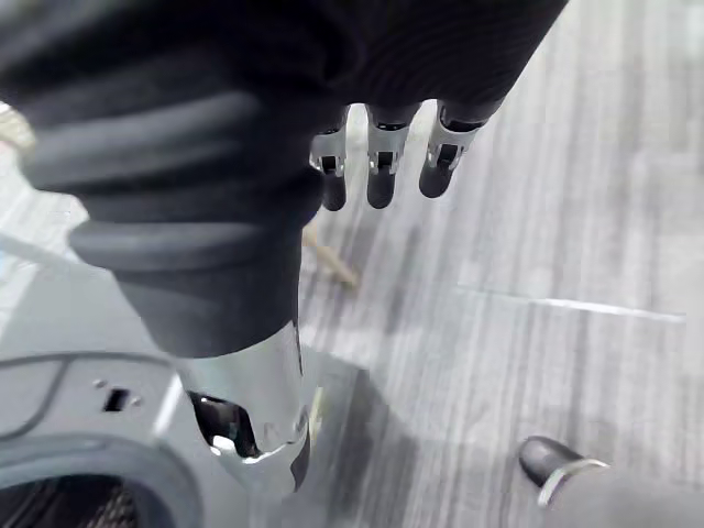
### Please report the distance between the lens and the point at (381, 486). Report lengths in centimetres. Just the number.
55.7

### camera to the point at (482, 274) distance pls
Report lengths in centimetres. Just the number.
61.5

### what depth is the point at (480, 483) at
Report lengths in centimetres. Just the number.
50.4

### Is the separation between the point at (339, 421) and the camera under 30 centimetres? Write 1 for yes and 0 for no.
0

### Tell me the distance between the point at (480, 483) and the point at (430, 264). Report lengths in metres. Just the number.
0.376

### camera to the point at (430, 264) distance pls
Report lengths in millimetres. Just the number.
663

